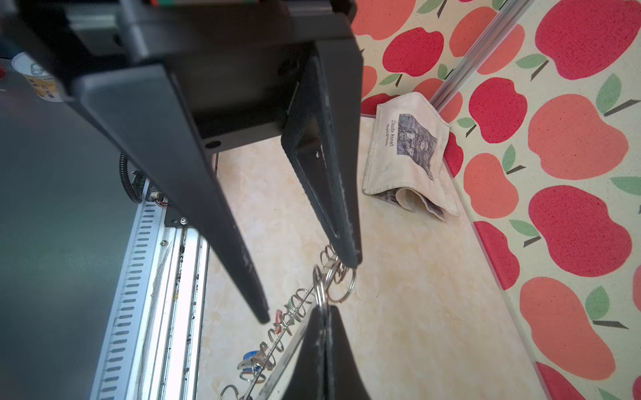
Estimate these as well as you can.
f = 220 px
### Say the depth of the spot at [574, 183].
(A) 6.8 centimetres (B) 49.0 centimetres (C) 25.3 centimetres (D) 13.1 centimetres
B

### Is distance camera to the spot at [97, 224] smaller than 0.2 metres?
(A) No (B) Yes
A

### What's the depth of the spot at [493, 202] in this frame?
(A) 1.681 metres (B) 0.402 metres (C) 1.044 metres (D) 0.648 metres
D

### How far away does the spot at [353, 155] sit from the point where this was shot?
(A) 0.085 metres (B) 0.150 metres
A

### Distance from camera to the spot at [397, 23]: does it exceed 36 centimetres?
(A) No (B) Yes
B

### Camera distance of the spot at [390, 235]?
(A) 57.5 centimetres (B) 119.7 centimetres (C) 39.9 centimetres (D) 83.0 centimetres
A

